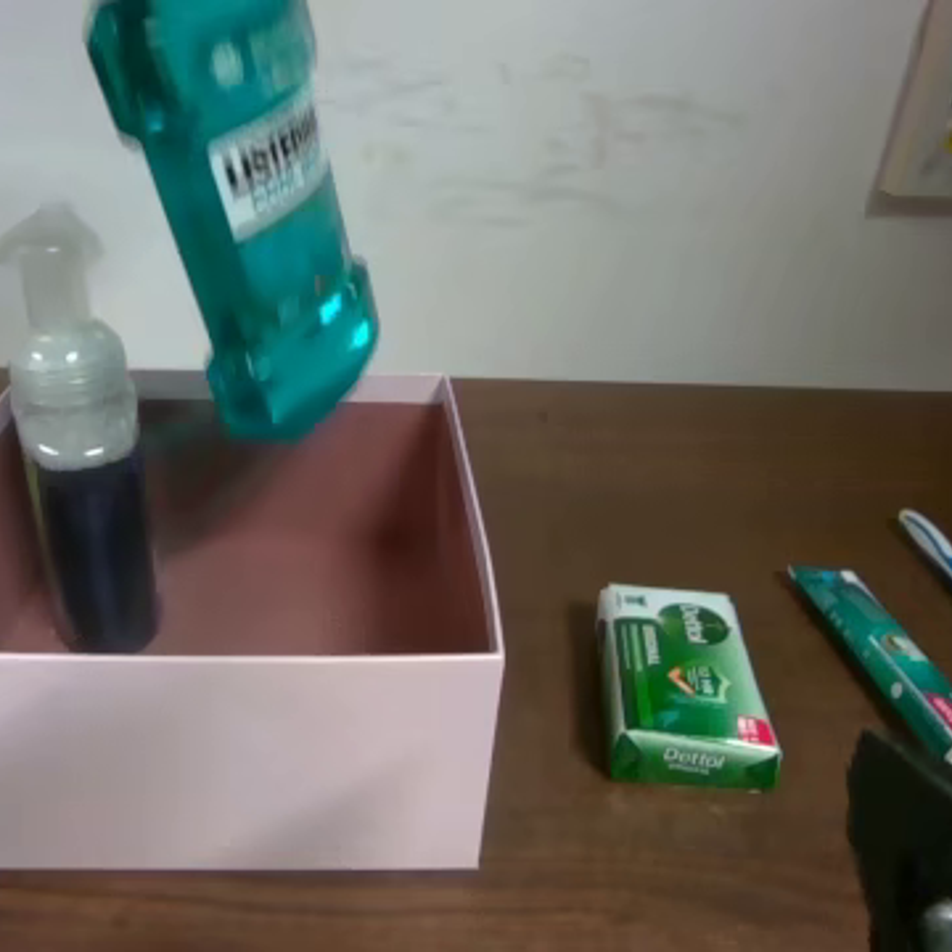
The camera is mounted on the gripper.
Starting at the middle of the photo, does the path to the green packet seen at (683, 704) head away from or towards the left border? away from
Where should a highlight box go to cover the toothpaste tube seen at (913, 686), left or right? right
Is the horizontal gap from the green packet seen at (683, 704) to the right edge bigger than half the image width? no
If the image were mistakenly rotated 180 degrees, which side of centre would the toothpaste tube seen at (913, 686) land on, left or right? left
